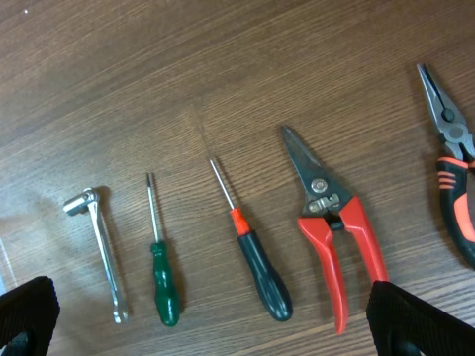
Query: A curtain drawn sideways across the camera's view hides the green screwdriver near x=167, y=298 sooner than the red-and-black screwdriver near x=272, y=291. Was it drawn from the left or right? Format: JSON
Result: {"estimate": "left"}
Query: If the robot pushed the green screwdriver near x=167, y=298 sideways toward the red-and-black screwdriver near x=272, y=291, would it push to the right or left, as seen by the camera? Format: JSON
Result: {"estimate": "right"}
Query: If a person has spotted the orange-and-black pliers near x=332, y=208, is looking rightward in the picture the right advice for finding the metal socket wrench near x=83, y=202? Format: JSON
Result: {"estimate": "no"}
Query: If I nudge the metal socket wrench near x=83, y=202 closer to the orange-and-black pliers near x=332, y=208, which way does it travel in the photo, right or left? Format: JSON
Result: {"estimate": "right"}
